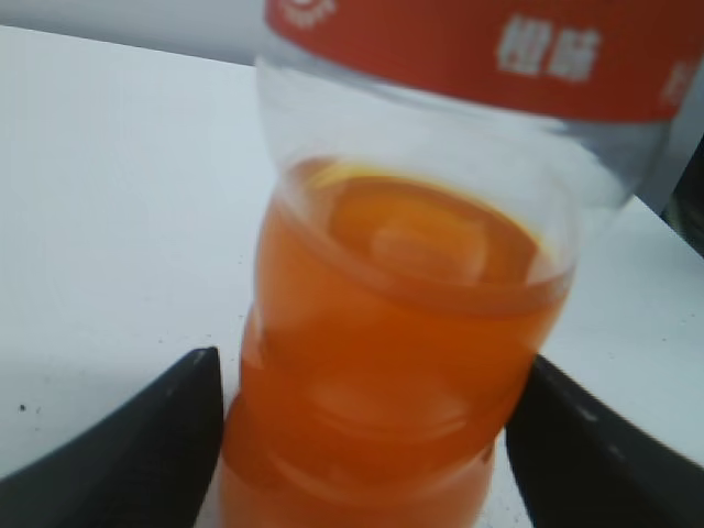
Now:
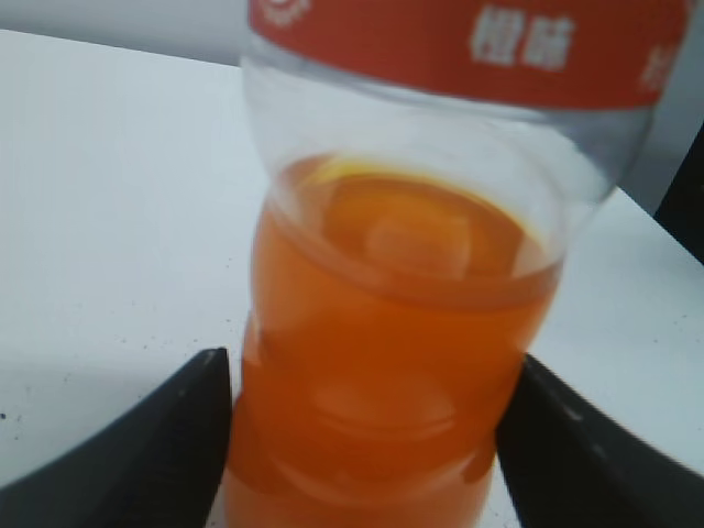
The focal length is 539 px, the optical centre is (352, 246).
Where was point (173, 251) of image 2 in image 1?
[185, 248]
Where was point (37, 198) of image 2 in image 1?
[52, 195]
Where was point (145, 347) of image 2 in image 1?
[159, 341]
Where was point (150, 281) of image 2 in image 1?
[163, 277]
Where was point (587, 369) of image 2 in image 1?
[594, 366]
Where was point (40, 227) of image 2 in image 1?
[54, 223]
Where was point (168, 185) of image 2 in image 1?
[179, 183]
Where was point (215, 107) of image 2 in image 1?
[224, 105]
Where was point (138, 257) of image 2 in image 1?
[151, 254]
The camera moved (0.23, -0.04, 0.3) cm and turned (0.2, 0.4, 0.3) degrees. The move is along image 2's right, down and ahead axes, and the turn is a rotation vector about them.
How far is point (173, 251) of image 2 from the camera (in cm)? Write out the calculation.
Match in image 1: (185, 248)
Lens distortion: small
With the camera's turn undone = (185, 248) rotated by (-0.2, -0.4, -0.3) degrees = (181, 251)
Disparity in x = 181 - 173 = 8 px, too small to triangulate
Depth by eye: about 22.6 cm
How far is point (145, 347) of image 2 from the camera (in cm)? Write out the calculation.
Match in image 1: (159, 341)
Lens distortion: small
With the camera's turn undone = (159, 341) rotated by (-0.2, -0.4, -0.3) degrees = (155, 344)
Disparity in x = 155 - 145 = 10 px
Pixels from centre = 155 - 352 = -197 px
Depth = (focal length * move right - pixels from centre * move ahead) / disparity = (539 * 0.23 - (-197) * 0.3) / 10 = (123.97 - (-59.1)) / 10 = 183.07 / 10 = 18.3 cm
